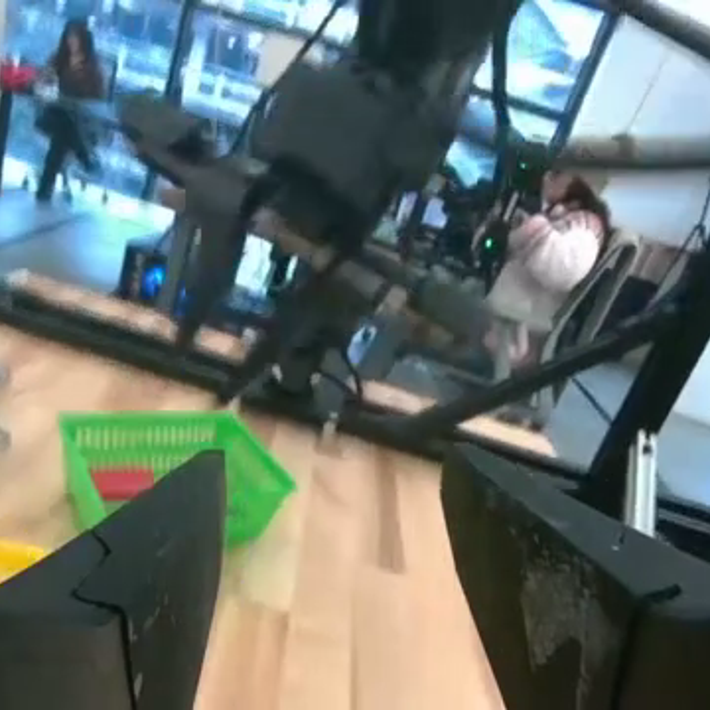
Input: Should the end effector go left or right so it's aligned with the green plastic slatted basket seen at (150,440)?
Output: left
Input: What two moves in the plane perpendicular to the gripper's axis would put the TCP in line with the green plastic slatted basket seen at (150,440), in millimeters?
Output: 118mm to the left, then 178mm down
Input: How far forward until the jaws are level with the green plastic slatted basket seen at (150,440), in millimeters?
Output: 362mm
